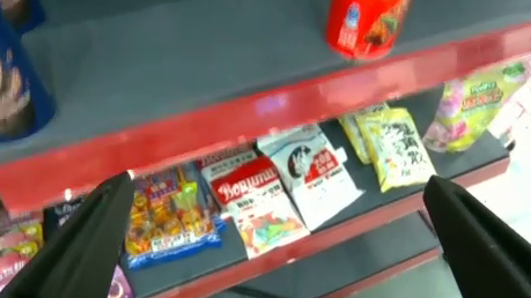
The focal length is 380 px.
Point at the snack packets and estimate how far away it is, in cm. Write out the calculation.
Position in the image: (271, 203)
Endpoints: (238, 167), (279, 246)
Size in the image = √((279 − 238)² + (246 − 167)²) = 89 px
True size ≈ 16.5 cm
Depth = focal length × true size ÷ size in the image = 380 × 16.5 ÷ 89 = 70.4 cm
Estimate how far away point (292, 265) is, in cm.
109.3
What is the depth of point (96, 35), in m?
0.350
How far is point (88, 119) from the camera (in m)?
0.295
